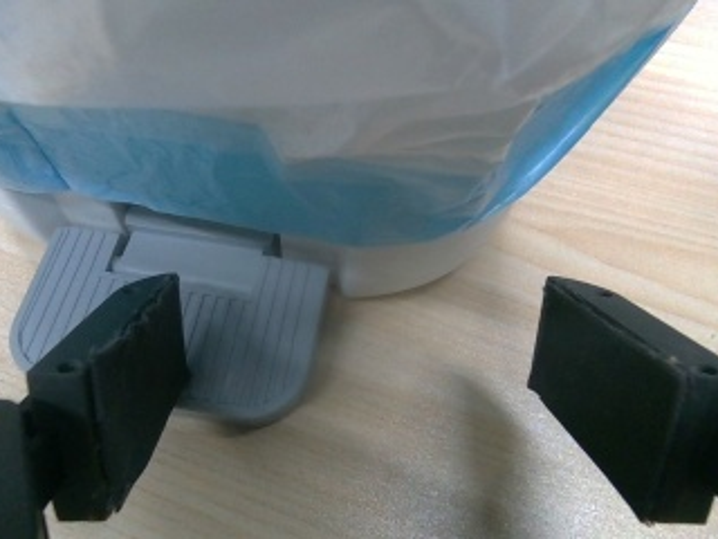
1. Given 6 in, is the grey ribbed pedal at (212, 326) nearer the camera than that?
yes
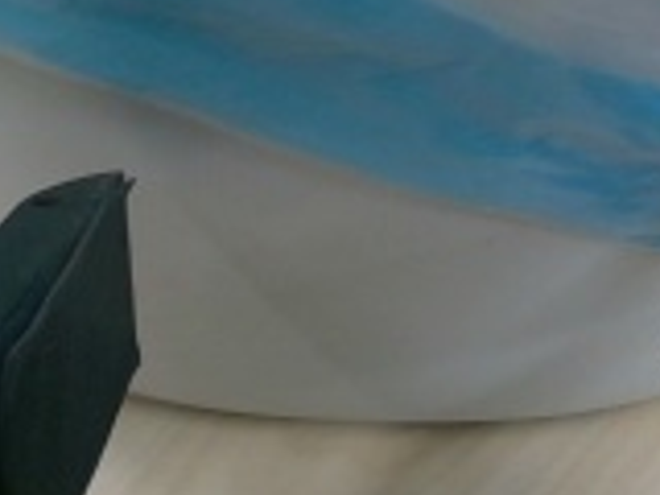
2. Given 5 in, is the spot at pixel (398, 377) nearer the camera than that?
no
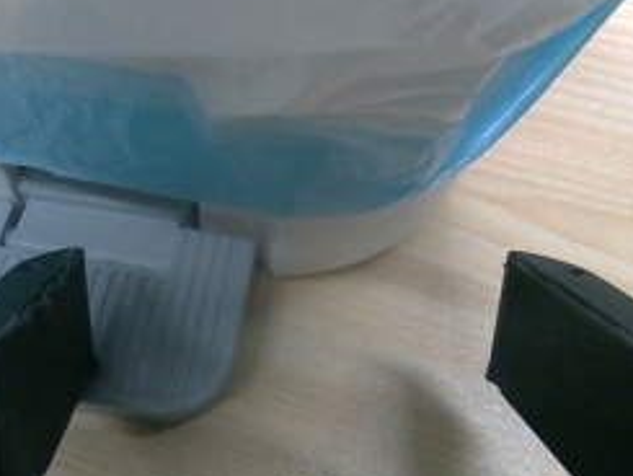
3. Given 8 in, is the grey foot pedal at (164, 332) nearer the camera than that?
yes
